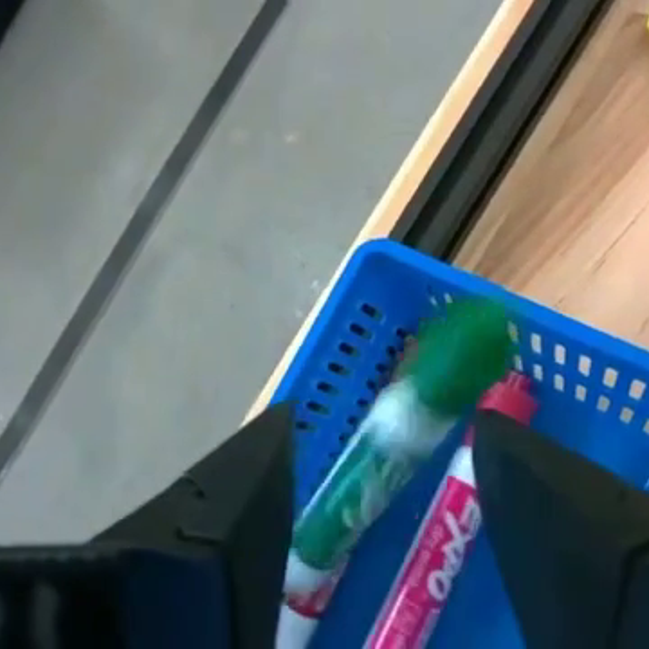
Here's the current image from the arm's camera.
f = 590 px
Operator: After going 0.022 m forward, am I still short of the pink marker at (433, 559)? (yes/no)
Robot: Yes
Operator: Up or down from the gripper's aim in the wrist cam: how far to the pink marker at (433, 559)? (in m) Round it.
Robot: 0.07 down
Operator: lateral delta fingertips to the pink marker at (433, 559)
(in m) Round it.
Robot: 0.02 right
